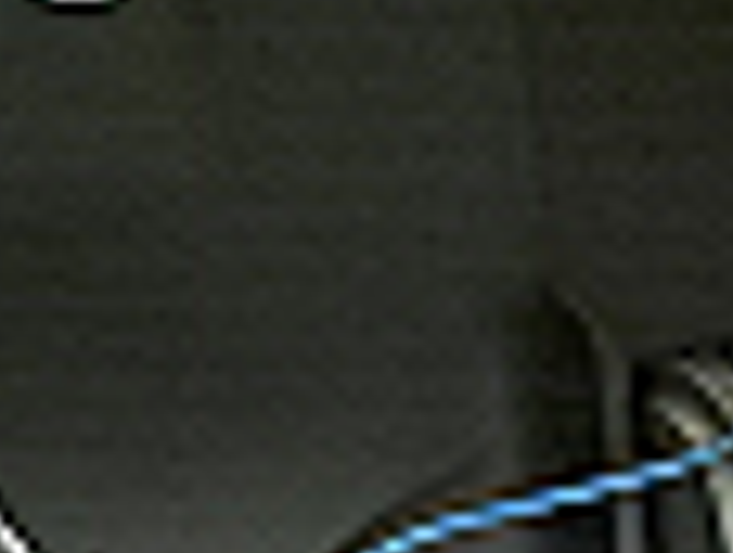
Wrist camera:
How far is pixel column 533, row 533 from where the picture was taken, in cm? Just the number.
41
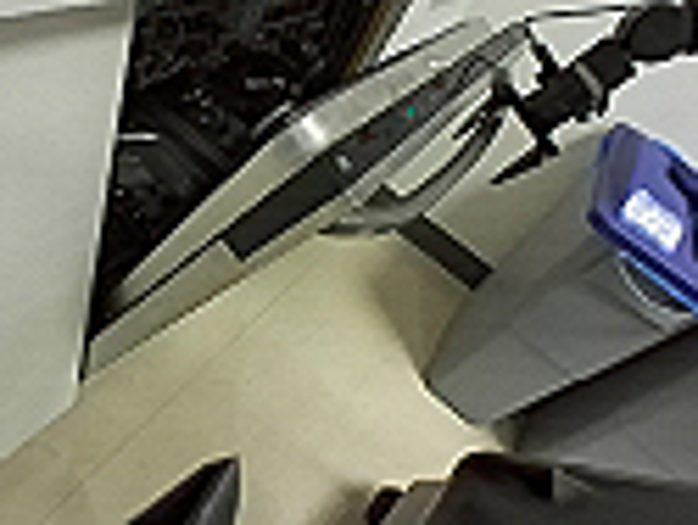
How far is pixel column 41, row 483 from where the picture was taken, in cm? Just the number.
84
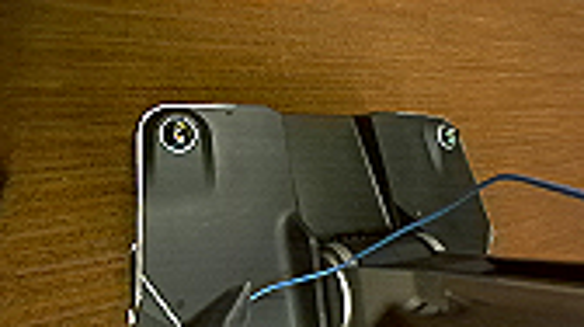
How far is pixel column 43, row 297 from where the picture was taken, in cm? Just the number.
61
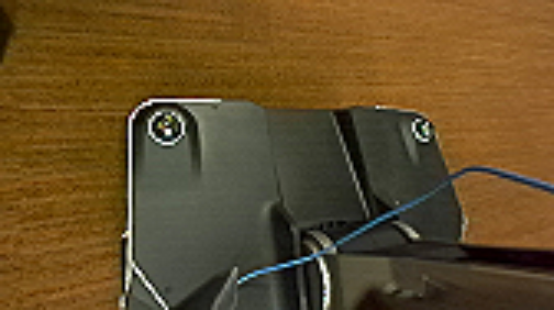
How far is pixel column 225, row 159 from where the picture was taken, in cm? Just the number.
49
